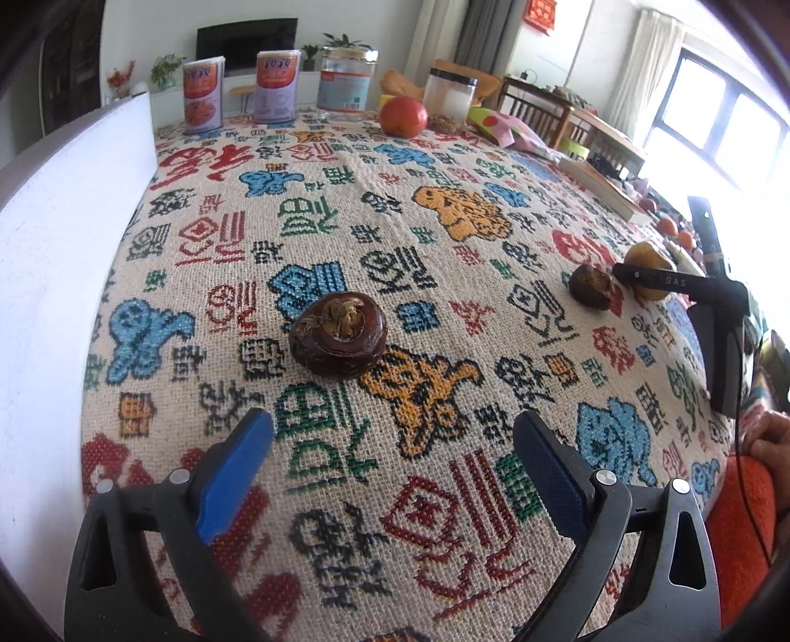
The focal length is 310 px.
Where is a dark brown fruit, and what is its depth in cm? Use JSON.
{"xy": [338, 337], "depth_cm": 12.4}
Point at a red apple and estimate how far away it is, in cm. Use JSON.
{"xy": [401, 116], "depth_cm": 34.2}
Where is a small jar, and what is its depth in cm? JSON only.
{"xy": [346, 67], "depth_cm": 33.4}
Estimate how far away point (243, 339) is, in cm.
13.8
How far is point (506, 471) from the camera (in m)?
0.120
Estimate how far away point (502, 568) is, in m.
0.091
